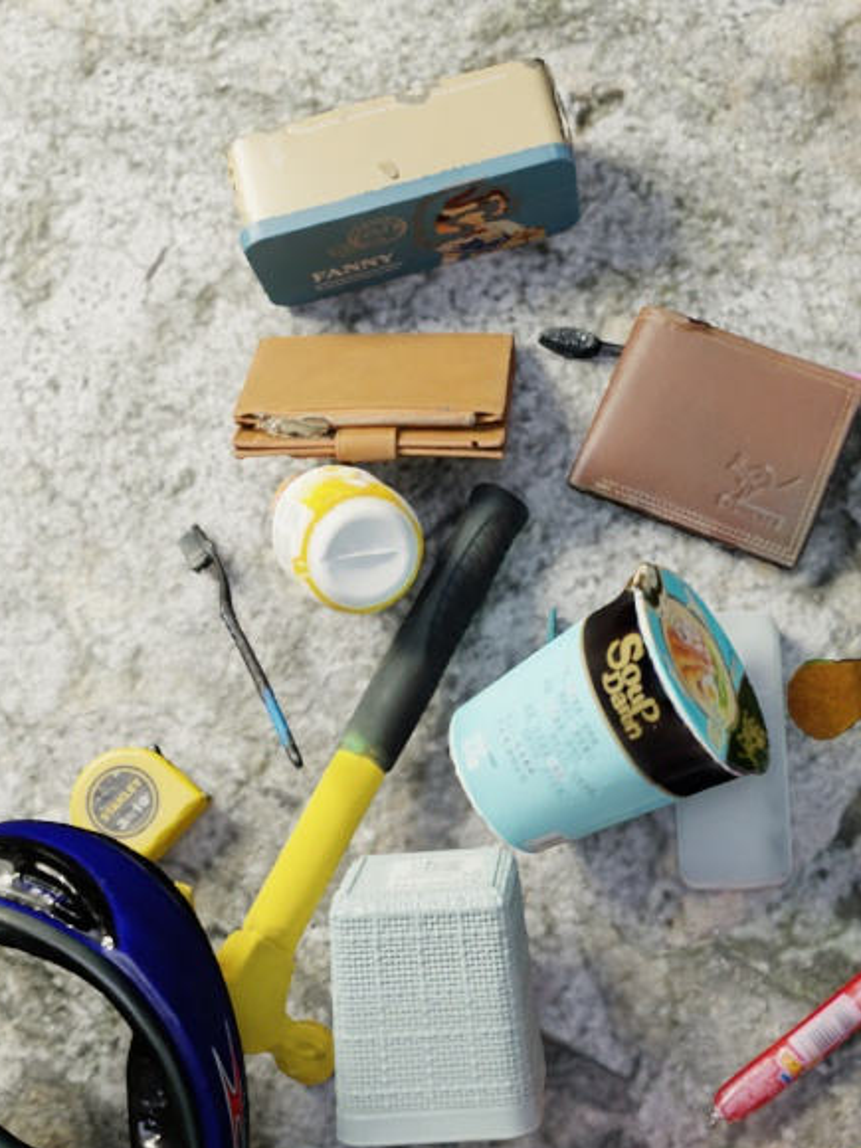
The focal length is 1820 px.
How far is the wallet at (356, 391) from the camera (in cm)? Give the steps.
Edges: (238, 399), (510, 399)
True size across the view ≈ 13.4 cm
Size in pixels = 510 - 238 = 272 px
Distance = focal length × true size / size in pixels = 1820 × 13.4 / 272 = 89.7 cm
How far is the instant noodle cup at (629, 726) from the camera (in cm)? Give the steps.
Edges: (457, 774), (737, 653)
True size across the view ≈ 14.1 cm
Size in pixels = √((737 - 457)² + (774 - 653)²) = 305 px
Distance = focal length × true size / size in pixels = 1820 × 14.1 / 305 = 84.1 cm
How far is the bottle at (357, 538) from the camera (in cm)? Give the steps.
Edges: (270, 538), (425, 539)
True size across the view ≈ 7.4 cm
Size in pixels = √((425 - 270)² + (539 - 538)²) = 155 px
Distance = focal length × true size / size in pixels = 1820 × 7.4 / 155 = 86.9 cm
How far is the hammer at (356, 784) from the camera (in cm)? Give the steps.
Edges: (481, 484), (276, 1064)
True size across the view ≈ 29.2 cm
Size in pixels = √((481 - 276)² + (1064 - 484)²) = 615 px
Distance = focal length × true size / size in pixels = 1820 × 29.2 / 615 = 86.4 cm
